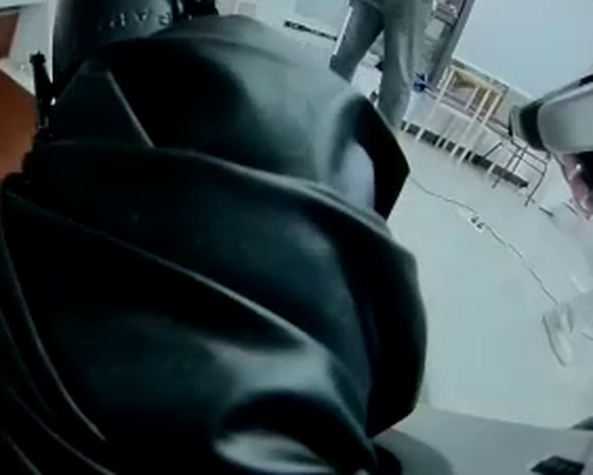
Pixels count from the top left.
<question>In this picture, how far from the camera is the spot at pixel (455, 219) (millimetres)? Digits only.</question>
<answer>1816</answer>
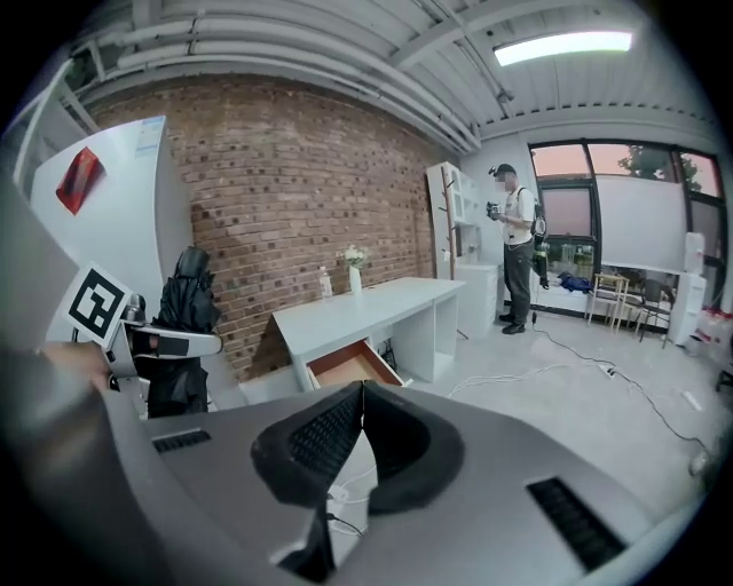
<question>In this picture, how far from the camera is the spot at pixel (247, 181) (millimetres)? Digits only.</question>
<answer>805</answer>
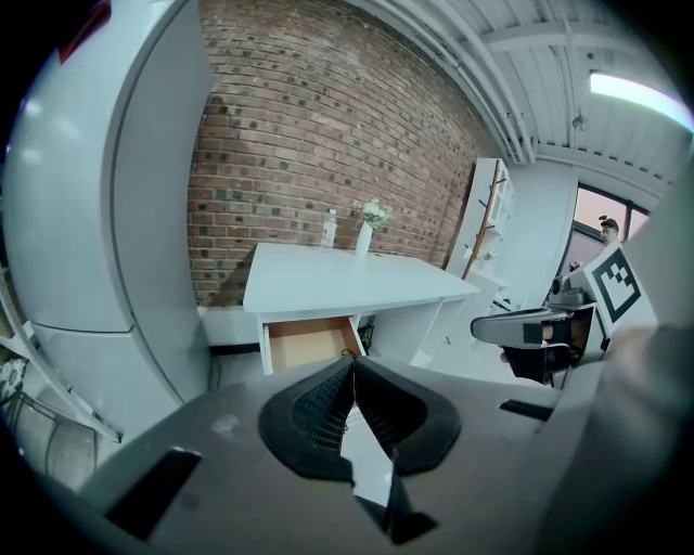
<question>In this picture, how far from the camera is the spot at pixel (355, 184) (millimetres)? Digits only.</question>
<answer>907</answer>
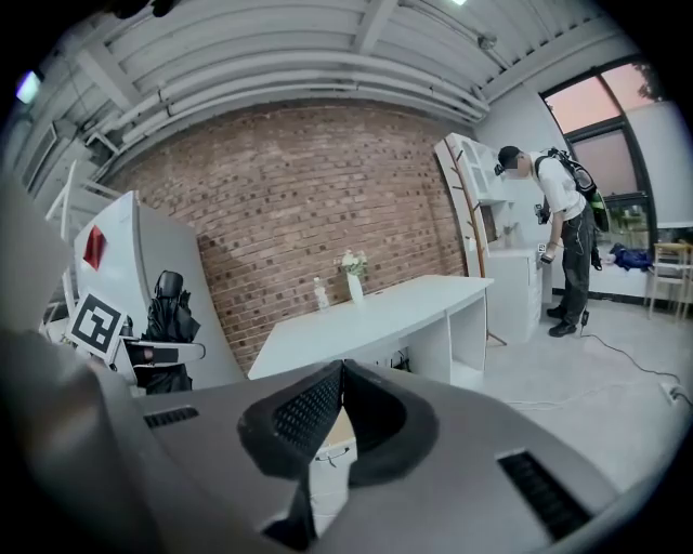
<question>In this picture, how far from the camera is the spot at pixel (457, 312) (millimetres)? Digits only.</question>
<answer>957</answer>
